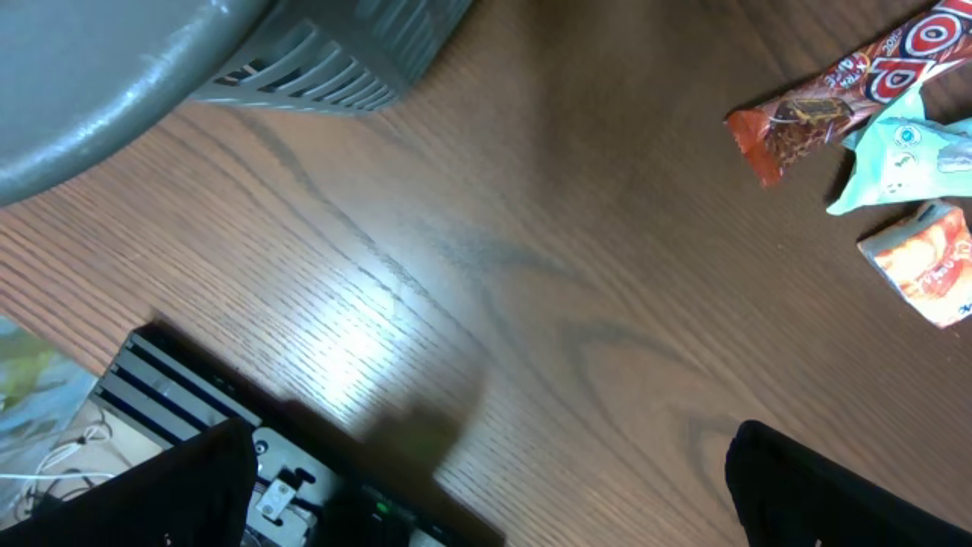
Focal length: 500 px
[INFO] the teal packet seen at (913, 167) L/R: right
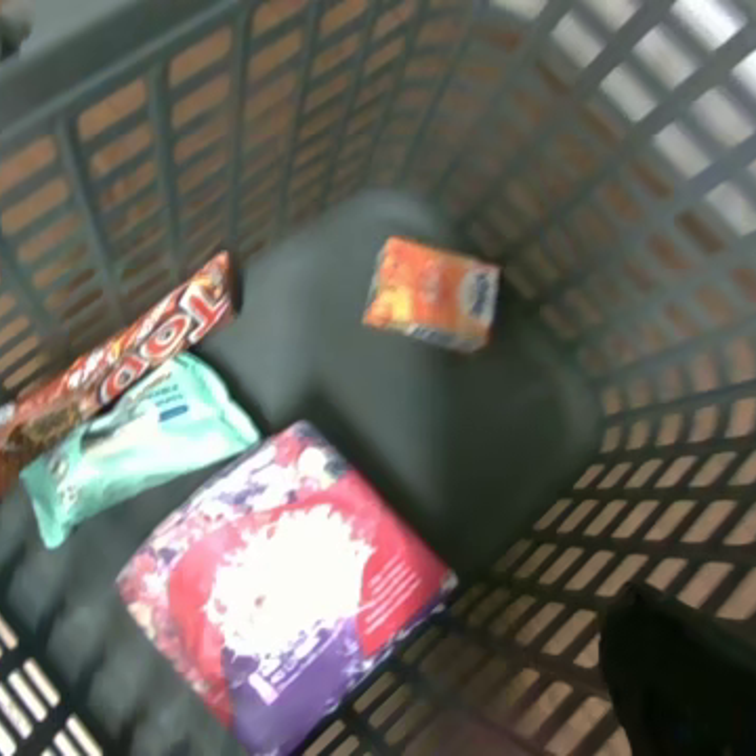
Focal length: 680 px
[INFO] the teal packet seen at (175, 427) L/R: left
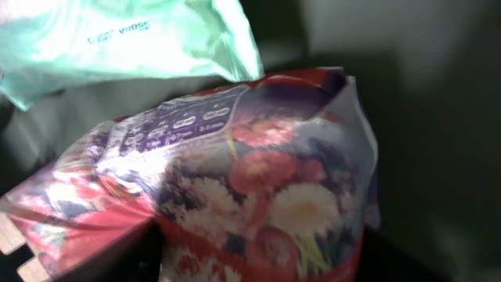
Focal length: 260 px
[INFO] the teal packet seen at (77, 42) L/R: left
